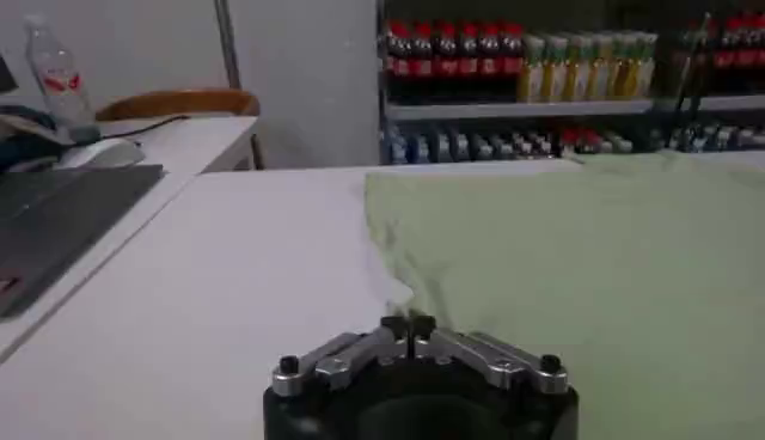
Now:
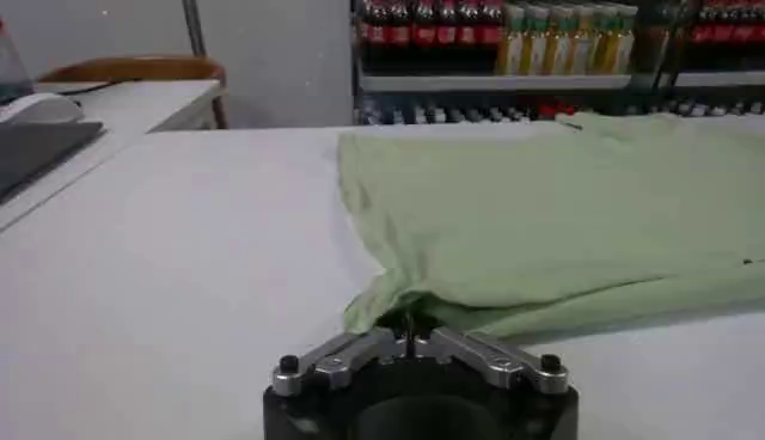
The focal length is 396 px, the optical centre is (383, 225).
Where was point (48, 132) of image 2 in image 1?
[118, 175]
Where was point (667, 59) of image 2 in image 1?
[688, 84]
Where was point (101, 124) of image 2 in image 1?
[161, 167]
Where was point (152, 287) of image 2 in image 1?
[222, 323]
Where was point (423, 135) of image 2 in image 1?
[443, 173]
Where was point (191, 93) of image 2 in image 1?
[234, 132]
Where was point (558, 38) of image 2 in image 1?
[578, 67]
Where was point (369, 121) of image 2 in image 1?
[394, 147]
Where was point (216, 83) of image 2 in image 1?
[255, 119]
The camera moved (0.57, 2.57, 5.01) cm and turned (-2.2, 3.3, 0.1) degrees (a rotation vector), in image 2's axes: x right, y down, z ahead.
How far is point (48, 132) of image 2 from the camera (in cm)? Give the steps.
Same point in image 1: (118, 175)
Lens distortion: small
Corrected for the turn = (118, 175) rotated by (2.2, -3.3, -0.1) degrees = (82, 158)
Shift in x = 82 - 48 = 34 px
Pixels from centre = 82 - 383 = -301 px
Depth = (focal length * move right - pixels from centre * move ahead) / shift = (396 * 0.57 - (-301) * 5.01) / 34 = (225.72 - (-1508.01)) / 34 = 1733.73 / 34 = 51.0 cm
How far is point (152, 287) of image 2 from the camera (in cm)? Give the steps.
Same point in image 1: (222, 323)
Lens distortion: small
Corrected for the turn = (222, 323) rotated by (2.2, -3.3, -0.1) degrees = (196, 310)
Shift in x = 196 - 152 = 44 px
Pixels from centre = 196 - 383 = -187 px
Depth = (focal length * move right - pixels from centre * move ahead) / shift = (396 * 0.57 - (-187) * 5.01) / 44 = (225.72 - (-936.87)) / 44 = 1162.59 / 44 = 26.4 cm
